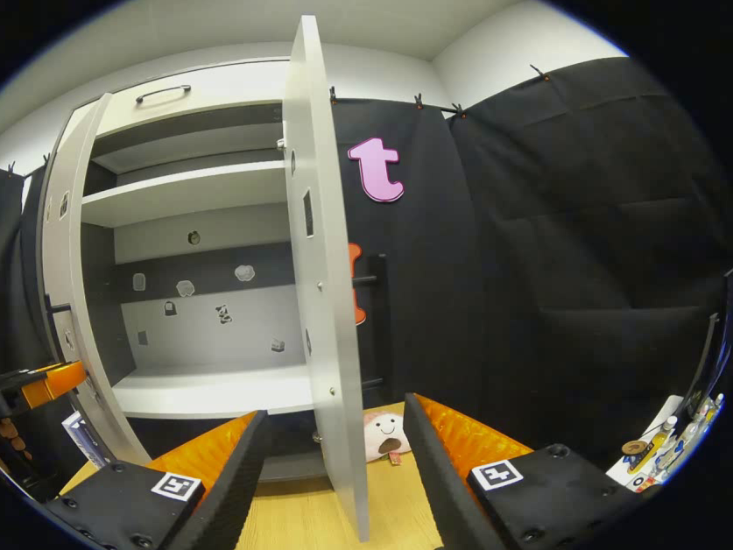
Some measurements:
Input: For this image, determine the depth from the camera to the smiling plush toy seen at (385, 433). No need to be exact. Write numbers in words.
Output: sixty-five centimetres
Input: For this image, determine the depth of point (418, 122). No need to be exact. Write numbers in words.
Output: ninety-eight centimetres
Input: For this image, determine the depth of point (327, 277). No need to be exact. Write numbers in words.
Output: eighteen centimetres
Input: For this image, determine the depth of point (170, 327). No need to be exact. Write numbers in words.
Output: fifty-nine centimetres
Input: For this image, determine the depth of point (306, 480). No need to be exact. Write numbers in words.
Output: fifty centimetres
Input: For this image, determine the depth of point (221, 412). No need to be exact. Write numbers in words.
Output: thirty-nine centimetres
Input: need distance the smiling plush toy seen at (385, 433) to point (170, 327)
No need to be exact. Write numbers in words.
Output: sixty-seven centimetres
